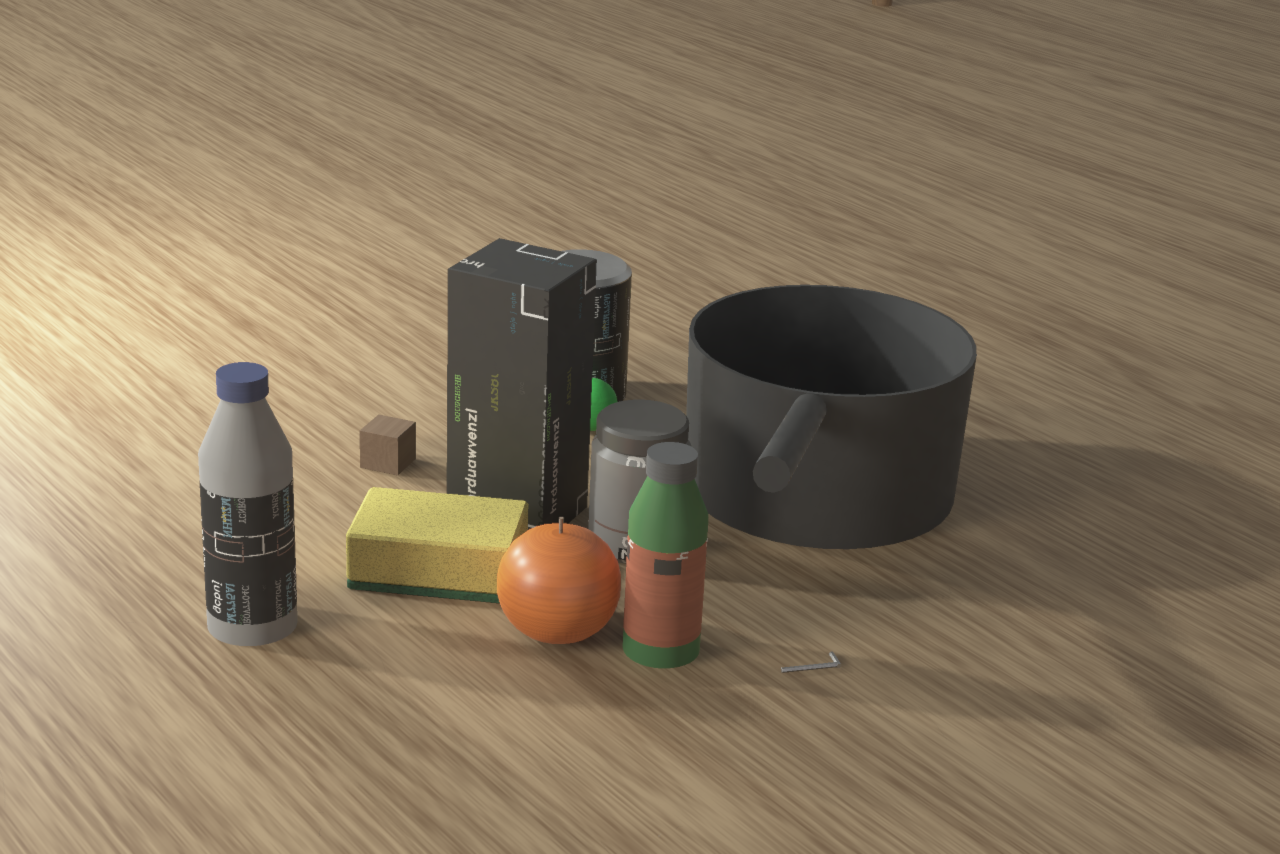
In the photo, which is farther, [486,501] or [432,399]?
[432,399]

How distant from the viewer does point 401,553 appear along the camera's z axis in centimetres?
127.4

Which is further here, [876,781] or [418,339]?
[418,339]

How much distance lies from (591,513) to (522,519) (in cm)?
5.5

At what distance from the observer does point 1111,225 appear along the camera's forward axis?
200.3 cm

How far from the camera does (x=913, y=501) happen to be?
54.01 inches

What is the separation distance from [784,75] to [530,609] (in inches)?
54.17

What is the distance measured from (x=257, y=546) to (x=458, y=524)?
0.146 m

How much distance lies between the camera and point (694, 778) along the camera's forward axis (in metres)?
1.121

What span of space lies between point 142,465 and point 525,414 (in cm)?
30.5

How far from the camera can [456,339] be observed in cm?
131.8

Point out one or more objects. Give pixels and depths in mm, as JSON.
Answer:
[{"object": "pot", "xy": [858, 441], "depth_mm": 1332}, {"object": "bottle", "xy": [666, 561], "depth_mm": 1190}]

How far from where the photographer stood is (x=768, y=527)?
1.372 metres

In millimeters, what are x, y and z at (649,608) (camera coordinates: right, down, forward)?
(6, 108, 1206)

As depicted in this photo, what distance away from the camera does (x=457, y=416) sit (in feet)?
4.401

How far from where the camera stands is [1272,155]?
2.243m

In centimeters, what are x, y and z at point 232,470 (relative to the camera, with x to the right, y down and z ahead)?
(-23.7, 2.5, 117.3)

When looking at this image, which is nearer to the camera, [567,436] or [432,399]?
[567,436]
